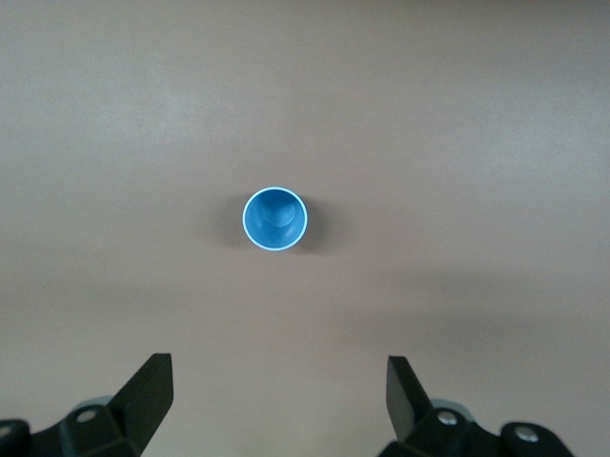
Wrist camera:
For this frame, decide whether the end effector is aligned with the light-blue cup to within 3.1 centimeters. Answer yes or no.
no

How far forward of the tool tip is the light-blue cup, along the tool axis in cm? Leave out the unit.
39.9

